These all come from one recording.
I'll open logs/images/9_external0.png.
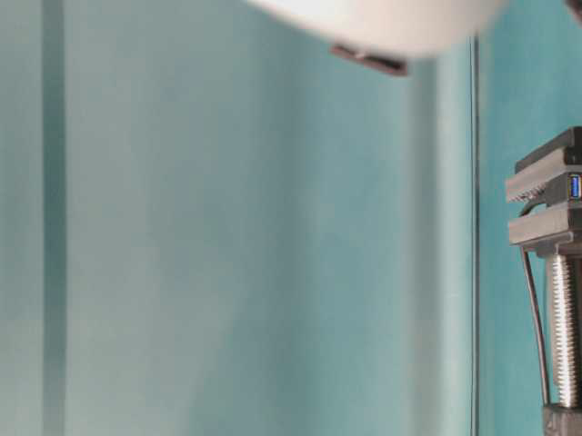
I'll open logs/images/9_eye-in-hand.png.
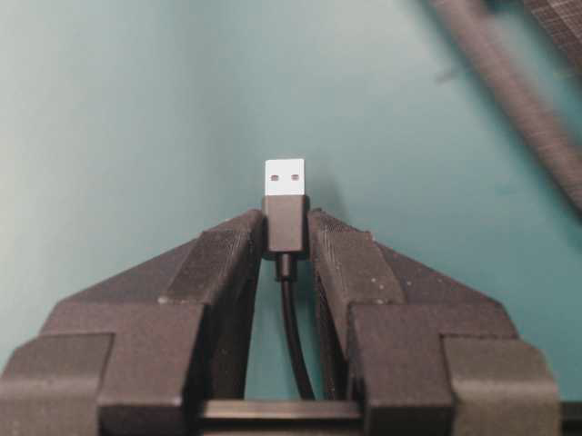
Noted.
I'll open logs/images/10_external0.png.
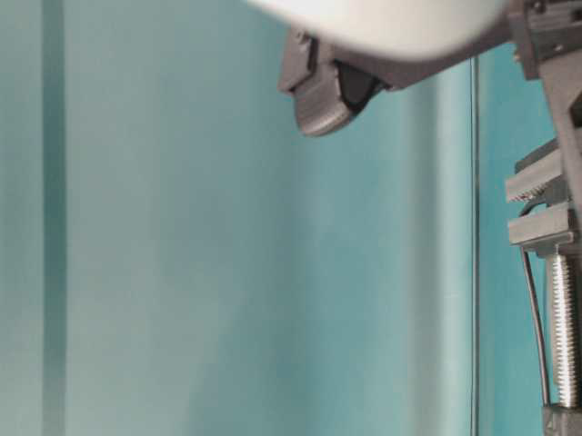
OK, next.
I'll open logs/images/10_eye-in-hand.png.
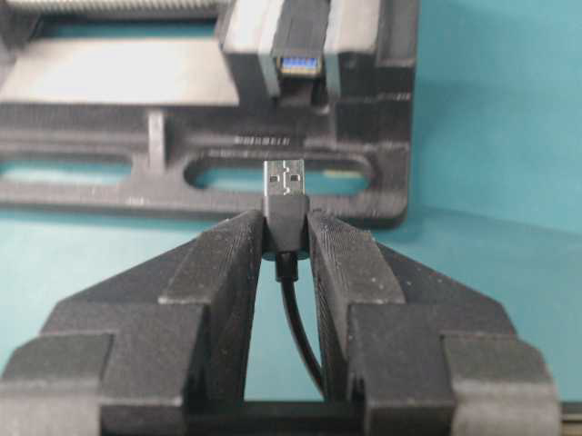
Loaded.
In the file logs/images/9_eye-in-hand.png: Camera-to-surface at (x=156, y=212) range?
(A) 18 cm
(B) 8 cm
A
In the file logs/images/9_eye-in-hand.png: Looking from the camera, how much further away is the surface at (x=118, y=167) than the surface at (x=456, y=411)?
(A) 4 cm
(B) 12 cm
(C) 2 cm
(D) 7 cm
B
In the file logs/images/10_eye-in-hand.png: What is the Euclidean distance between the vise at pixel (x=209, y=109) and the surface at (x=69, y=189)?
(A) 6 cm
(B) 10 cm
A
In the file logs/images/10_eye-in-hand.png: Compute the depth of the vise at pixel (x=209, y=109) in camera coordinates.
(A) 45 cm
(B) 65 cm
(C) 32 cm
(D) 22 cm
D
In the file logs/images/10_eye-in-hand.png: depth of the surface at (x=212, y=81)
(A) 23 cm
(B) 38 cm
A
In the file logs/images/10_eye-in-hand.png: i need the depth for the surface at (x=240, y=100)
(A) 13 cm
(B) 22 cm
B
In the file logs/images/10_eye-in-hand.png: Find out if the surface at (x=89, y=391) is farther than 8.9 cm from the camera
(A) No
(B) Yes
A
